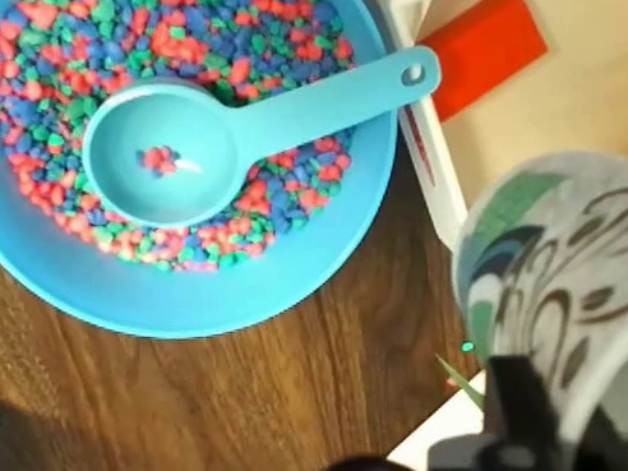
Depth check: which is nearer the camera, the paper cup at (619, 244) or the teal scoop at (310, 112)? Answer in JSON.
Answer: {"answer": "paper cup"}
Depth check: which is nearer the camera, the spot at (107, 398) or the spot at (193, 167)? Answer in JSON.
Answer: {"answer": "spot at (193, 167)"}
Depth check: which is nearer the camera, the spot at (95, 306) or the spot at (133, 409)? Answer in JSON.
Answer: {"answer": "spot at (95, 306)"}
